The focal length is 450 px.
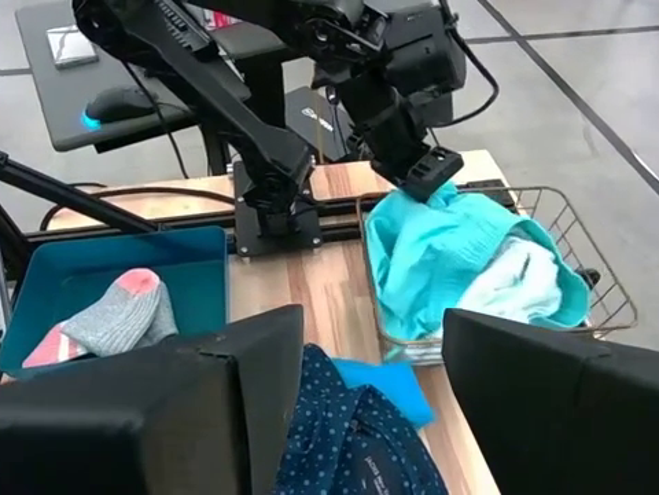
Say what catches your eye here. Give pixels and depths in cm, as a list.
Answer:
- spotted navy cloth (352, 440): 42.8 cm

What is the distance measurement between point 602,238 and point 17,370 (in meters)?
2.081

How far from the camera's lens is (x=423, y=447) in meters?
0.446

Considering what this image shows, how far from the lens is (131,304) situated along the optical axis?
1.782 feet

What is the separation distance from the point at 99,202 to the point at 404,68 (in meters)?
0.416

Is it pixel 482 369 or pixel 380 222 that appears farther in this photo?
pixel 380 222

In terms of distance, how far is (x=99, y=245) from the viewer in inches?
24.19

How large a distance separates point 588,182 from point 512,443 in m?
2.427

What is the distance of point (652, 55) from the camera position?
9.772ft

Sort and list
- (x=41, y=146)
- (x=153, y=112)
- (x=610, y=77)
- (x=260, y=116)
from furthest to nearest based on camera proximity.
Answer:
(x=610, y=77) > (x=41, y=146) > (x=260, y=116) > (x=153, y=112)

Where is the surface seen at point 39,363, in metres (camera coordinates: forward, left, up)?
(0.522, 0.343, -0.137)

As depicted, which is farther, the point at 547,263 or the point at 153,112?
the point at 153,112

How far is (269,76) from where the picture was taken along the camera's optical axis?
86.5cm

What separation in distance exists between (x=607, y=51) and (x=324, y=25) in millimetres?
3417

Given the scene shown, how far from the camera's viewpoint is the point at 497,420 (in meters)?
0.083

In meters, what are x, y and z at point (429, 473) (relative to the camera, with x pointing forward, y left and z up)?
(0.430, -0.097, -0.221)

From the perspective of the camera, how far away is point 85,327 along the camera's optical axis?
527mm

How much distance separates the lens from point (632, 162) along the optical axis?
2.239m
